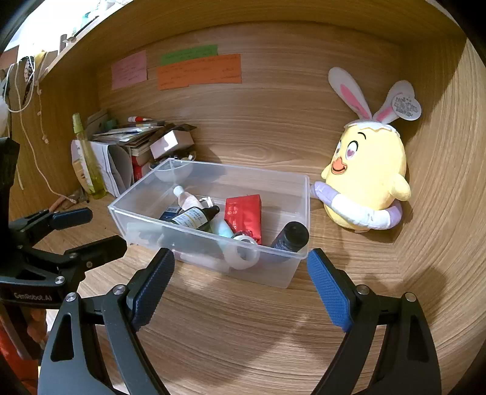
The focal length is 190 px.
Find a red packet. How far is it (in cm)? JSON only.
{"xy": [243, 210], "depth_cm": 28.6}
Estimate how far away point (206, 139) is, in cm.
41.0
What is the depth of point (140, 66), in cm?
33.3
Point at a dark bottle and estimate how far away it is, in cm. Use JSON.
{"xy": [292, 238], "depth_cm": 16.0}
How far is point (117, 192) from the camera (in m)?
0.36
